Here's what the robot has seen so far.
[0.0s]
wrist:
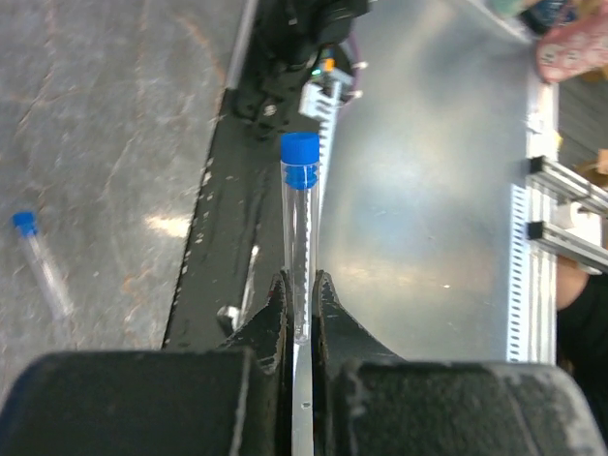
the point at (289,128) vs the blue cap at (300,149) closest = blue cap at (300,149)
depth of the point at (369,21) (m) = 0.491
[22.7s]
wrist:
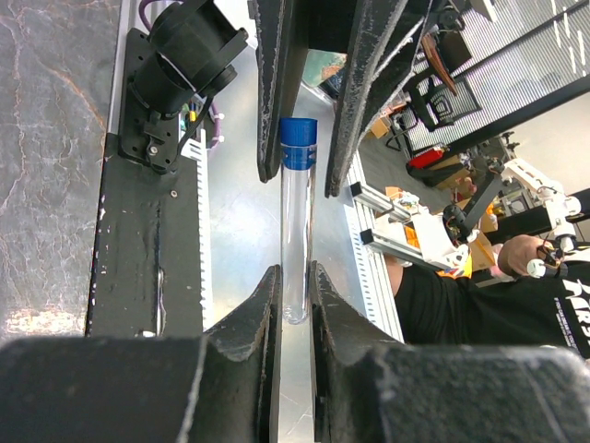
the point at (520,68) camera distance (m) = 3.584
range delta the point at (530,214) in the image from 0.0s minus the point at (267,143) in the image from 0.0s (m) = 0.215
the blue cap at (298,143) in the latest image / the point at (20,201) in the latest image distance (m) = 0.297
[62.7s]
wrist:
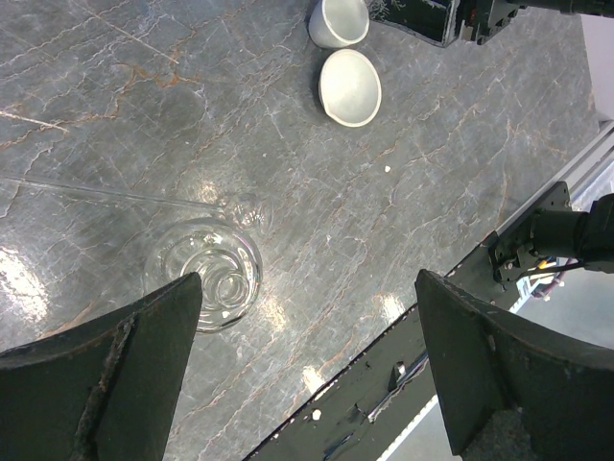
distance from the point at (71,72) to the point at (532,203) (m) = 0.552
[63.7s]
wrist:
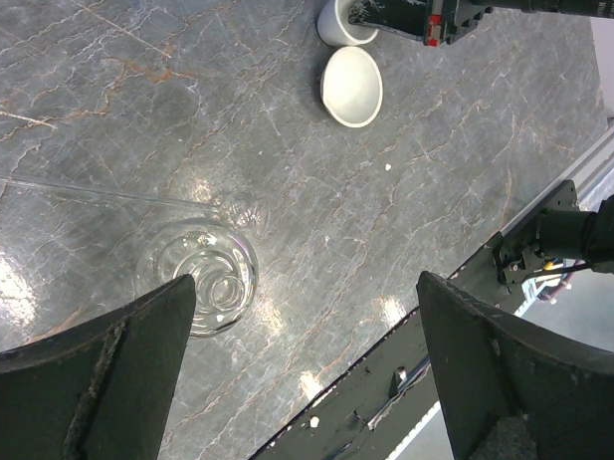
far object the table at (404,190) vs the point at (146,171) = table at (404,190)
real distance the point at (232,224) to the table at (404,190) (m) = 0.186
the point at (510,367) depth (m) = 0.079
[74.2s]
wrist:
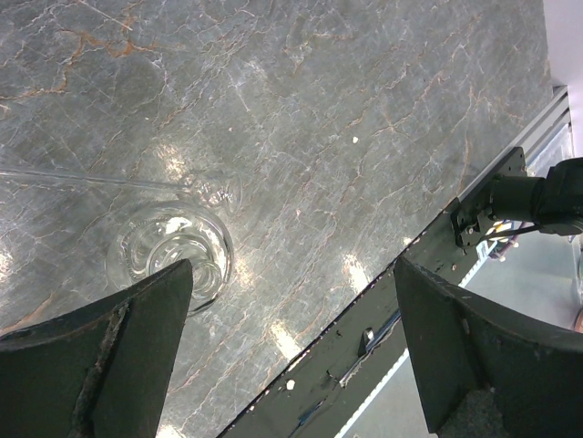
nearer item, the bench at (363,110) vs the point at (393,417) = bench at (363,110)
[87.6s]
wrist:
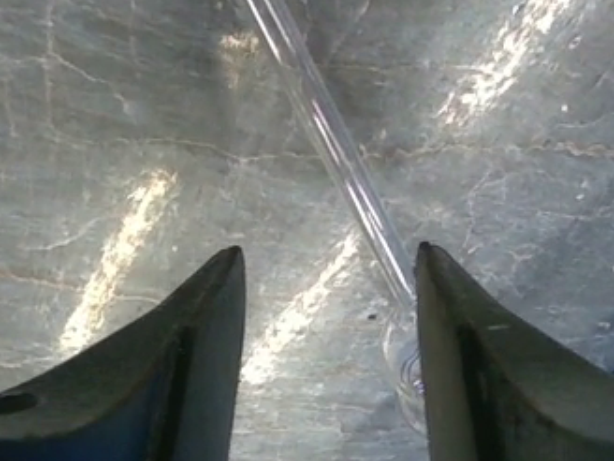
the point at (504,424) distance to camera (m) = 0.072
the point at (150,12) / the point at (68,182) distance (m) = 0.045
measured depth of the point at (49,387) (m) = 0.085
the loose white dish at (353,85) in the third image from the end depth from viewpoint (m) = 0.337
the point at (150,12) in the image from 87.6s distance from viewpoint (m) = 0.127
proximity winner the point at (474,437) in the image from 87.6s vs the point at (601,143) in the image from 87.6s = point at (474,437) in the image from 87.6s
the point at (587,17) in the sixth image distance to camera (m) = 0.137
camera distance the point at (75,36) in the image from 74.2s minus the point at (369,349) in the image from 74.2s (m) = -0.190
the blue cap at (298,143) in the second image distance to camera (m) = 0.121
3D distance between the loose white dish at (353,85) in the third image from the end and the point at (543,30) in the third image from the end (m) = 0.354
